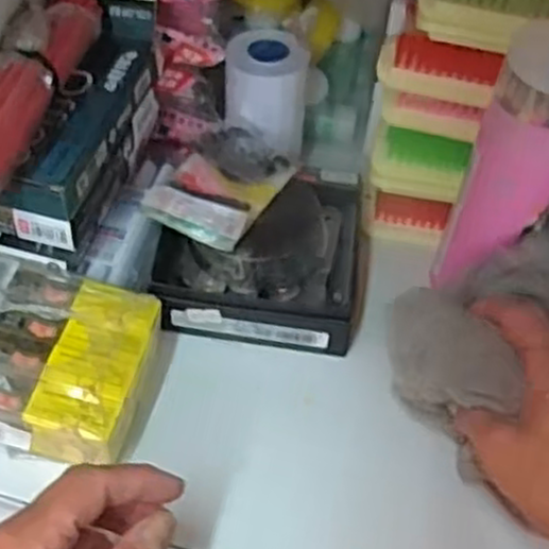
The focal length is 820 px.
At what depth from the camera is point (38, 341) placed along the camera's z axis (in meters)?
0.48

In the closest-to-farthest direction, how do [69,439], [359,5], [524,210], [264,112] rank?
[69,439], [524,210], [264,112], [359,5]

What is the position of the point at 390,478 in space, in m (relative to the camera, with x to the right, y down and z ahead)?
(0.067, 0.119, 0.494)

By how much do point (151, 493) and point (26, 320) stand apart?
0.15 meters

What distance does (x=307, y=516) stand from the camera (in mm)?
472

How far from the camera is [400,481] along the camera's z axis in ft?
1.61

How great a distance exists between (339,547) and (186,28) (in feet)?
1.18

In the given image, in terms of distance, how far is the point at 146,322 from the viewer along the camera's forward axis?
1.619ft

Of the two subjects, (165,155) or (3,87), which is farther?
(165,155)

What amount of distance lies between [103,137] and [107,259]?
85 mm

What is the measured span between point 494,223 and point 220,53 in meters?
0.23

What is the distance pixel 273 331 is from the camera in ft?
1.72

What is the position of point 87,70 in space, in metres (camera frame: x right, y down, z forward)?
(-0.126, -0.138, 0.541)

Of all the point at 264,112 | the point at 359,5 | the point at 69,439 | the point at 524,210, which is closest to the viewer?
the point at 69,439

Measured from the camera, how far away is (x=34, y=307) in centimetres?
49.0

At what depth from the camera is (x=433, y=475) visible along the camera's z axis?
49.2 cm

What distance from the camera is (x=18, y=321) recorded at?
1.585 ft

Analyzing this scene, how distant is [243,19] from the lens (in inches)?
24.82

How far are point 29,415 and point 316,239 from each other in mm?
206

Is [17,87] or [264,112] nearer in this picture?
[17,87]

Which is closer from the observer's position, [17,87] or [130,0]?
[17,87]

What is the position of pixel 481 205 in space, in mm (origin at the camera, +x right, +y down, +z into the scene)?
(127, -43, 514)

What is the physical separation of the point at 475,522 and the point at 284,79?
12.16 inches
